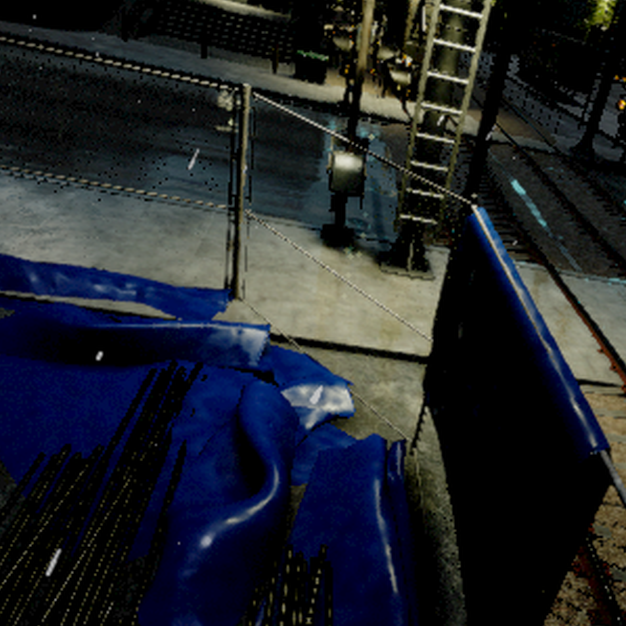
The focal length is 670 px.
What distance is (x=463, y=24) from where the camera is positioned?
1181 centimetres

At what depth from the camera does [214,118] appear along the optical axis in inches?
954

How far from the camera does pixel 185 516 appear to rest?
6059 millimetres

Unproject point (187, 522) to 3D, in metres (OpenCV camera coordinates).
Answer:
(-1.08, 1.87, 5.95)

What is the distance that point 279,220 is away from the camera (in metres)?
15.0

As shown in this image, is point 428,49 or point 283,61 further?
point 283,61

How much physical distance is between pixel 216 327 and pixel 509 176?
18.0 meters

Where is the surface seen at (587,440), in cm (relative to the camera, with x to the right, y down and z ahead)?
(137, 63, 312)

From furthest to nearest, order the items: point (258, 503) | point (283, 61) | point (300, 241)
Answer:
1. point (283, 61)
2. point (300, 241)
3. point (258, 503)

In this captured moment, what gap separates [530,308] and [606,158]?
2968 centimetres

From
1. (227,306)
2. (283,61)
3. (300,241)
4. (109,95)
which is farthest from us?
(283,61)

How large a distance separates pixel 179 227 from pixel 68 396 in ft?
19.7

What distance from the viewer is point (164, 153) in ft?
63.4

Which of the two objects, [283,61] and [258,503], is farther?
[283,61]

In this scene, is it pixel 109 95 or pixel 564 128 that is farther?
pixel 564 128

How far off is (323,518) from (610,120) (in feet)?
148

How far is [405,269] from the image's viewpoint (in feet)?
44.3

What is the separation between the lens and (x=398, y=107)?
31.9 metres

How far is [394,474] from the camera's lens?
7340 mm

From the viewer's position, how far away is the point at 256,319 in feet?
35.2

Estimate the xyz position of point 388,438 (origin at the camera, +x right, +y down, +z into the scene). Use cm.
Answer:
(98, 162, 843)

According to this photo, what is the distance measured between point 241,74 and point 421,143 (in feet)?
67.8

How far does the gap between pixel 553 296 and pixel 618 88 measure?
7447cm
